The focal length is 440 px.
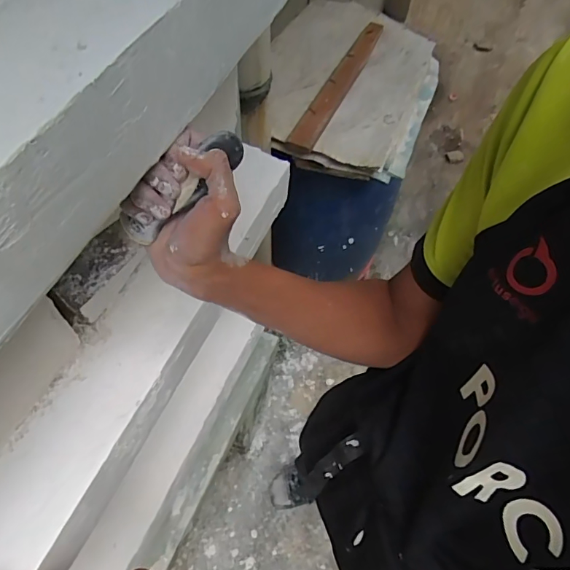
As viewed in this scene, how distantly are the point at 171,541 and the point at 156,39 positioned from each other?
2.855 feet

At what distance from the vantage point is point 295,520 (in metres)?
1.302

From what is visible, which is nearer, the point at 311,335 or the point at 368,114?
the point at 311,335

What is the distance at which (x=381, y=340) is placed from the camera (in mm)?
432

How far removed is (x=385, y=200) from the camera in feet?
4.025

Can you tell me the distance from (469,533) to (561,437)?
133 mm

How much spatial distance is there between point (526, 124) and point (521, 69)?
260.1cm

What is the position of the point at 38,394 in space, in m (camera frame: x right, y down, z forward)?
(-0.230, 0.102, 0.414)

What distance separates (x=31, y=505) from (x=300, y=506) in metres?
1.083

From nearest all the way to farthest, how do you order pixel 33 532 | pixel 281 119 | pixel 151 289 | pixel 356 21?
pixel 33 532
pixel 151 289
pixel 281 119
pixel 356 21

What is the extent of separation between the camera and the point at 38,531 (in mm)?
363

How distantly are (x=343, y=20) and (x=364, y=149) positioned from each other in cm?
49.1

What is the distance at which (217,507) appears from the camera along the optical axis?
1307 mm

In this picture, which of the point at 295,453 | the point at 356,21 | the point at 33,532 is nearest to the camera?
the point at 33,532

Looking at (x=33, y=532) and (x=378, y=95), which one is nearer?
(x=33, y=532)

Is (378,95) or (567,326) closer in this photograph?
(567,326)

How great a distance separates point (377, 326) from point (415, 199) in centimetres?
168.1

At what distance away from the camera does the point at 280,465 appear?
1.370 meters

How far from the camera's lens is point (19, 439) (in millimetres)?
393

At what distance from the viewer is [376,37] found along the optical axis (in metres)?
1.129

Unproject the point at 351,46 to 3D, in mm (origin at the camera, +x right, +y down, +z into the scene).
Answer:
(168, -601, 1118)

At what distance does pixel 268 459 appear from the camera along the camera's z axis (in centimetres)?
138.4

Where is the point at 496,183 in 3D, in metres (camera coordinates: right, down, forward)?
(0.142, -0.068, 0.298)
